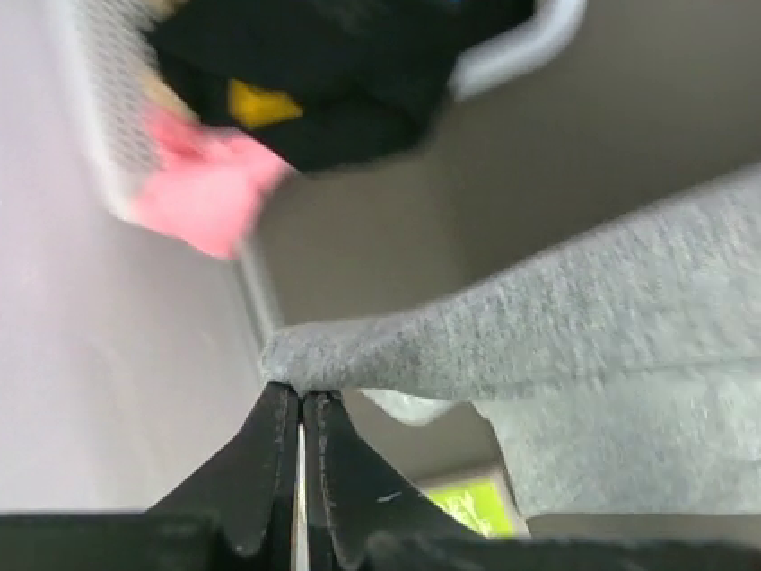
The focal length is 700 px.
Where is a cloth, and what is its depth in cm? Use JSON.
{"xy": [203, 200], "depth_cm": 46.7}
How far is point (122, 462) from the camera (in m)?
0.488
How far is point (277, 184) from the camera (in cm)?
56.5
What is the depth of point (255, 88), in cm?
46.2
